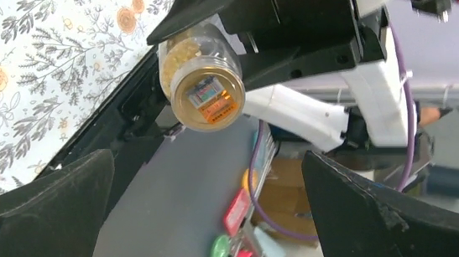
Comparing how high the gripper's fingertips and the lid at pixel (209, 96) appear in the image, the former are lower.
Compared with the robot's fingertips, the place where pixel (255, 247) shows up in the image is lower.
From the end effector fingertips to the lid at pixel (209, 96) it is 3.8 cm.
